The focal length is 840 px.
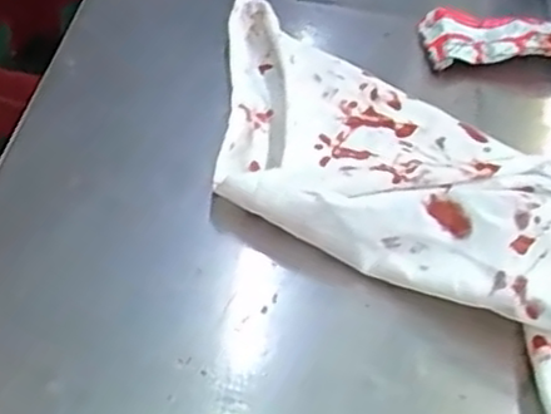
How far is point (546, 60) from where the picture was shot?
388mm

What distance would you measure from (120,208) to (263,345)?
79mm

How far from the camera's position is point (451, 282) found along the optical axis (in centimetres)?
28.2

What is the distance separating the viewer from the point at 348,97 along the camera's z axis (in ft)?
1.152

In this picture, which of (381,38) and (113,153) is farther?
(381,38)

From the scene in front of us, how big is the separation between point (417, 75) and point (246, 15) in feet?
0.274

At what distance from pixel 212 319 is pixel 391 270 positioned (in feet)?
0.210

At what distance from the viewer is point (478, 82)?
0.383 meters

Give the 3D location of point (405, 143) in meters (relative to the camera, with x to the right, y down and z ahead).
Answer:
(0.051, -0.025, 0.334)

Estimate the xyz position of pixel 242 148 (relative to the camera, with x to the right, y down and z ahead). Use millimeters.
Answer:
(-13, -23, 331)

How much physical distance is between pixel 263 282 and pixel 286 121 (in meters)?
0.082

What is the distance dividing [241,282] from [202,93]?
10.2cm

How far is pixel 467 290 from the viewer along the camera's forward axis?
28.0cm

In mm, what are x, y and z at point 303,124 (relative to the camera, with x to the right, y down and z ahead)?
(11, -33, 339)

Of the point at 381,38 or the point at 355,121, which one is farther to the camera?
the point at 381,38

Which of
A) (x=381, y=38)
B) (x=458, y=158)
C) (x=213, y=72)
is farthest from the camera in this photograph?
(x=381, y=38)

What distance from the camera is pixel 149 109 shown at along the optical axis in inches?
13.73

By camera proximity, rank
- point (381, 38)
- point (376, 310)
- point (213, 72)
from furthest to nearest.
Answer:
point (381, 38), point (213, 72), point (376, 310)

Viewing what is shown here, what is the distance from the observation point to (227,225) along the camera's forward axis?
0.309 meters

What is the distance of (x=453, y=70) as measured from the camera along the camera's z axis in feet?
1.250

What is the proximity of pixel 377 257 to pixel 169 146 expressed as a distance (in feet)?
0.324

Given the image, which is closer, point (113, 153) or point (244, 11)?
point (113, 153)

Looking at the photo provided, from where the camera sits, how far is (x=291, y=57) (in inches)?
14.36
